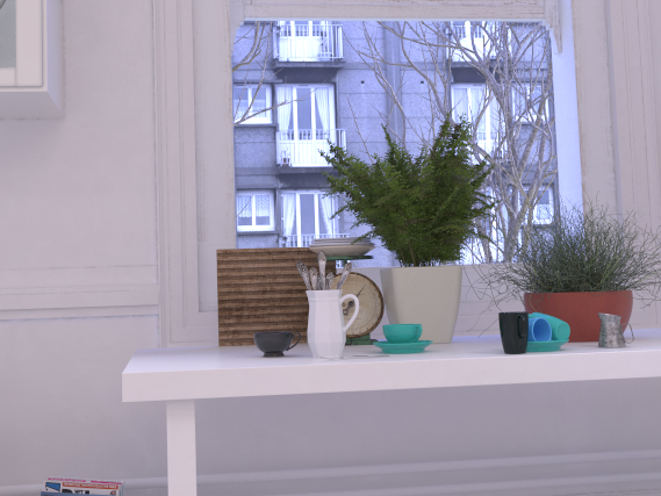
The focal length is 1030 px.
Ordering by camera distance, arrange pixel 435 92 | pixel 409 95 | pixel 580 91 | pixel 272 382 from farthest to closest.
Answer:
1. pixel 409 95
2. pixel 435 92
3. pixel 580 91
4. pixel 272 382

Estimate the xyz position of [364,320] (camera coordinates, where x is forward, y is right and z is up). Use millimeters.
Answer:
(2411, 78, -167)

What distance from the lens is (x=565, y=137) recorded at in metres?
3.15

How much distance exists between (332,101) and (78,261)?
12.2 ft

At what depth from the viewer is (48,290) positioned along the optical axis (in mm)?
2740

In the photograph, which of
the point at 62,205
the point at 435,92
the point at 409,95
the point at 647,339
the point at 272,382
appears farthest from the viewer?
the point at 409,95

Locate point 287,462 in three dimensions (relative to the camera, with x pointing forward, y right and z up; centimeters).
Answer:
(284, -12, -58)

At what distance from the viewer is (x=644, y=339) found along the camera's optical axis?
88.8 inches

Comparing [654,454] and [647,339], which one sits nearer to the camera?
[647,339]

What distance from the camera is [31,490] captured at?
8.76ft

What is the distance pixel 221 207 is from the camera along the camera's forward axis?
287 cm

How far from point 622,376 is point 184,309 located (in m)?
1.29

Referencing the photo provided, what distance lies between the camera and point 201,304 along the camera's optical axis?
2.86 meters

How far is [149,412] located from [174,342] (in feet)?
0.65

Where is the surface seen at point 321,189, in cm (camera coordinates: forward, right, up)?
(627, -6, 36)

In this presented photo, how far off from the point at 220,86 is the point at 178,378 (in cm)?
128

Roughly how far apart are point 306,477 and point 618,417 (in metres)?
0.92

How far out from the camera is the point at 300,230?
20.5 ft

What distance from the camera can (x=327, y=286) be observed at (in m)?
2.04

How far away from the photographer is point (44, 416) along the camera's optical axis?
108 inches

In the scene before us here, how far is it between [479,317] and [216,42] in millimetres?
1077

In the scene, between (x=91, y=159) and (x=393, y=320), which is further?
(x=91, y=159)
